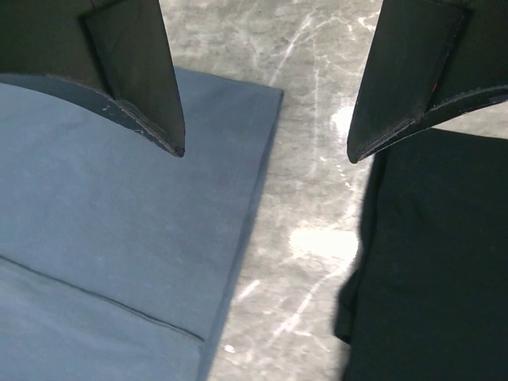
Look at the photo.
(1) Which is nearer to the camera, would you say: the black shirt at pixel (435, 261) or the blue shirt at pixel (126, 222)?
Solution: Closer: the black shirt
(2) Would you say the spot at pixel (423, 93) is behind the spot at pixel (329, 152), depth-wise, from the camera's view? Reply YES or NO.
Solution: NO.
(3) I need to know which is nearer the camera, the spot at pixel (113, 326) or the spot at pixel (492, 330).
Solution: The spot at pixel (492, 330) is nearer the lens.
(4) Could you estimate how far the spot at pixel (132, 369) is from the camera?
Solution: 28.1 cm from the camera.
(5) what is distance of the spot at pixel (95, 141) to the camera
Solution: It's 30.3 cm away.
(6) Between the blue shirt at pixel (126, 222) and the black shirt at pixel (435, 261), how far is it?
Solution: About 26.7 cm apart.
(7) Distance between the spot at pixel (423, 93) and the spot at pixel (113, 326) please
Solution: The distance is about 31.1 cm.
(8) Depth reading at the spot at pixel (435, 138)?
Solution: About 23.7 cm from the camera.
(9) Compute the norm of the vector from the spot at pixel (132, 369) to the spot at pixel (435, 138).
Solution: I'd say 32.6 cm.
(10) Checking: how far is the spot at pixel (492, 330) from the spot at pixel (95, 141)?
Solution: About 37.0 cm.
